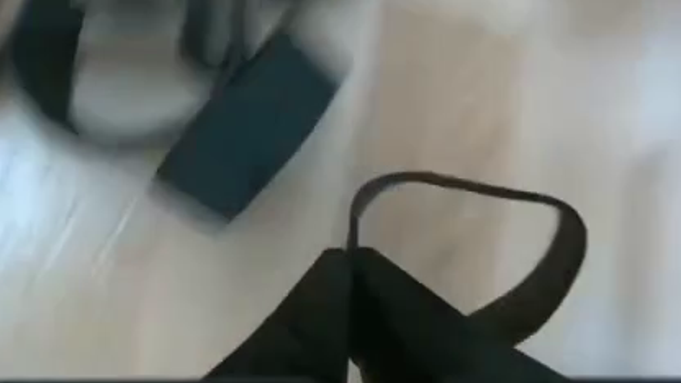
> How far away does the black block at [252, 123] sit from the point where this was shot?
12.2 centimeters.
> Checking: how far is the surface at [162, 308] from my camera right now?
13.0 centimeters.
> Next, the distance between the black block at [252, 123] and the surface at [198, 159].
1.5 centimeters.
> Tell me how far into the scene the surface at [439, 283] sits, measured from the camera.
15.3 centimeters.
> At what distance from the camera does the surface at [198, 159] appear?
11.9 centimeters.
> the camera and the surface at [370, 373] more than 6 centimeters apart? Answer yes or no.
Yes.
